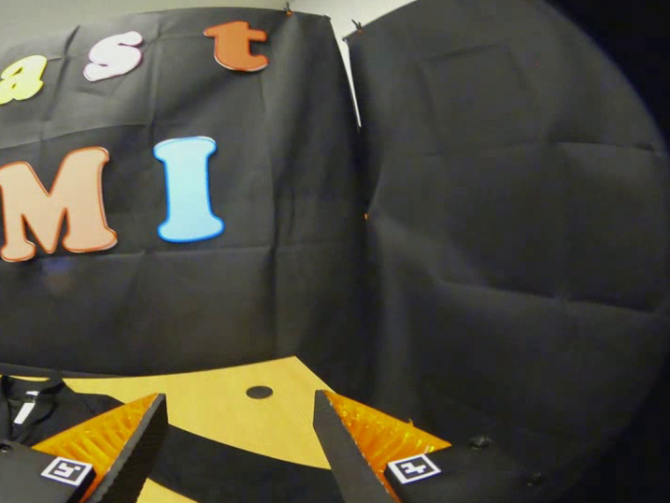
The distance from the camera to the collar @ x=27, y=404 is 0.265 metres.
Seen from the camera, the table @ x=214, y=409 lies at a depth of 0.440 metres.
Weighing the spot at x=257, y=450 against the spot at x=300, y=275 for camera distance, the nearer is the spot at x=257, y=450.
The estimated depth of the spot at x=365, y=135 from the camera is 0.947 metres.
The range from the camera to the spot at x=85, y=154 is 0.567 metres.
The distance from the camera to the spot at x=171, y=133 is 0.674 metres.
The distance between the lens and the spot at x=257, y=433 is 0.385 metres.
The spot at x=365, y=362 appears at a camera distance of 0.916 metres.
